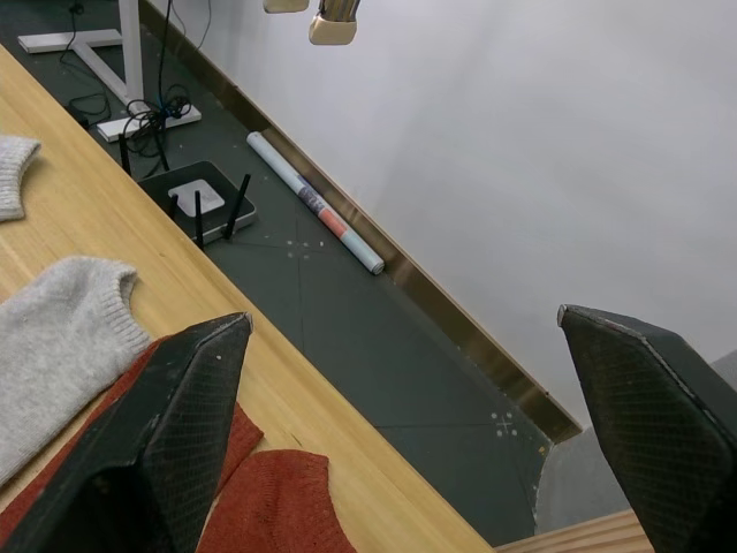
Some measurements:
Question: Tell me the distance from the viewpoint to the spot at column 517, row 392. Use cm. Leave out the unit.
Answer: 113.5

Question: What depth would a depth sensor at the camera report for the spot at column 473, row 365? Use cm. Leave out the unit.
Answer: 116.8

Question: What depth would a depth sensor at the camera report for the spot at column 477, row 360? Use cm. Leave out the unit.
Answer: 117.8

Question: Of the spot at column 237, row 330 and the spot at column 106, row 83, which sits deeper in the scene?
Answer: spot at column 106, row 83

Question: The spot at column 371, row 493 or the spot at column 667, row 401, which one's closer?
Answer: spot at column 667, row 401

